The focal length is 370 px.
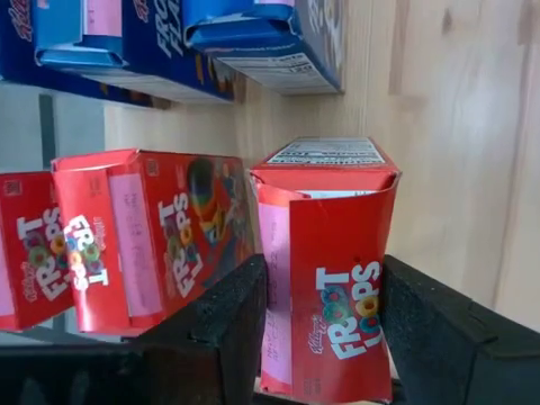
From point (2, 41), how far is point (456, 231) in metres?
0.366

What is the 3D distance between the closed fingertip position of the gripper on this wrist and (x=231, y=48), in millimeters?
83

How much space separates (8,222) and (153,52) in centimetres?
10.0

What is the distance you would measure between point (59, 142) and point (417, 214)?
1.582 meters

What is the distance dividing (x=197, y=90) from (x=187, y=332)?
0.506 ft

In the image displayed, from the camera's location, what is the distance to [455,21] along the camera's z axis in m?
0.329

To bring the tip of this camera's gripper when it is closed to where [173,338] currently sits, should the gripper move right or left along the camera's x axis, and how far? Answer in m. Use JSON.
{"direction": "left", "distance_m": 0.032}

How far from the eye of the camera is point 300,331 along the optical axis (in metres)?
0.099

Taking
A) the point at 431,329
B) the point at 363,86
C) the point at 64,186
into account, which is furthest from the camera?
the point at 363,86

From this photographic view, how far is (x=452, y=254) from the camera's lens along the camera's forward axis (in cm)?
35.5

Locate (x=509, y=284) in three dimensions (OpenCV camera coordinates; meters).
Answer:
(0.234, 0.080, 0.342)

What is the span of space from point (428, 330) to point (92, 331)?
0.127m

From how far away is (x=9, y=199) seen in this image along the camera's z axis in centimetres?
16.9

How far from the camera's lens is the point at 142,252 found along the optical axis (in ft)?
0.464

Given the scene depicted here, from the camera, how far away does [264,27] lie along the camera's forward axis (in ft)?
0.383

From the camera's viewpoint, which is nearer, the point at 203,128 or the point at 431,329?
the point at 431,329

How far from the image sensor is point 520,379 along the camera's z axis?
0.046 meters

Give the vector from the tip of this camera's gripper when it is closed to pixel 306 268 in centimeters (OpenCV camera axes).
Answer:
(-0.6, -0.3, -1.4)

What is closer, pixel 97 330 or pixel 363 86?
pixel 97 330

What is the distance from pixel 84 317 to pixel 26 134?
1767 mm

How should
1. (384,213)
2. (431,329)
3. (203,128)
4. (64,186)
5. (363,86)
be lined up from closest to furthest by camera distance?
(431,329) → (384,213) → (64,186) → (363,86) → (203,128)

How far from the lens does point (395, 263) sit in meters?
0.095

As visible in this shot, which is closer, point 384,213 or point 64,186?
point 384,213

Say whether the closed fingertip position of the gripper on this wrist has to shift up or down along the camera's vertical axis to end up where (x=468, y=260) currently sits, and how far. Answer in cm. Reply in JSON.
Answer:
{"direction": "down", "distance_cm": 3.8}

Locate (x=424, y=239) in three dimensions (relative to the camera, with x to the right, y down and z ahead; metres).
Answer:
(0.157, 0.037, 0.361)

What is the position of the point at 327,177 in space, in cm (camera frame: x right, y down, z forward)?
(1.5, -0.7, 9.4)

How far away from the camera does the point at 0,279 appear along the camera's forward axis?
0.167 meters
